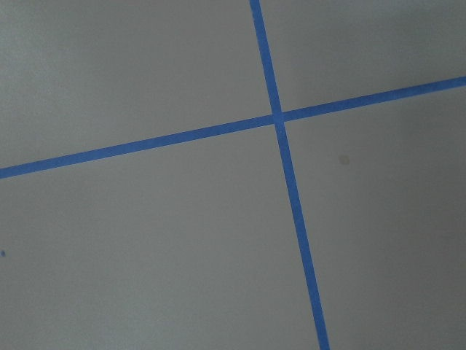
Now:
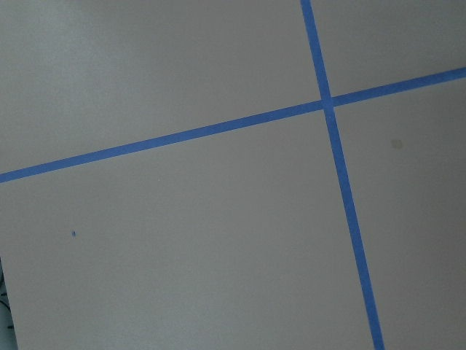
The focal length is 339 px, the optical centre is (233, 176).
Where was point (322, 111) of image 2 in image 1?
[273, 125]
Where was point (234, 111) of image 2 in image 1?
[183, 123]
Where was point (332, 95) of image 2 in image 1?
[283, 111]
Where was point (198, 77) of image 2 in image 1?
[146, 86]
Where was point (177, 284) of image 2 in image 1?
[121, 305]
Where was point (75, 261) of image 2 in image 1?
[5, 284]
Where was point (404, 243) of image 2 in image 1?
[351, 258]
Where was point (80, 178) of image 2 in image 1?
[12, 191]
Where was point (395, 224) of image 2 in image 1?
[343, 238]
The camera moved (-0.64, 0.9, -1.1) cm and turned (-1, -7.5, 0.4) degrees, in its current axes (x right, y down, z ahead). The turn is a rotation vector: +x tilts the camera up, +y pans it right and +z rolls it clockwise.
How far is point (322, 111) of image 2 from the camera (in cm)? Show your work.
Same point in image 1: (273, 125)
Lens distortion: small
Corrected for the turn = (273, 125) rotated by (1, 7.5, -0.4) degrees = (319, 117)
Parallax in y = 117 - 111 = 6 px, too small to triangulate
Depth: about 34.6 cm
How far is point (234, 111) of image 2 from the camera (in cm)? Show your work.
Same point in image 1: (183, 123)
Lens distortion: small
Corrected for the turn = (183, 123) rotated by (1, 7.5, -0.4) degrees = (227, 118)
Parallax in x = 227 - 234 = -7 px, too small to triangulate
Depth: about 35.8 cm
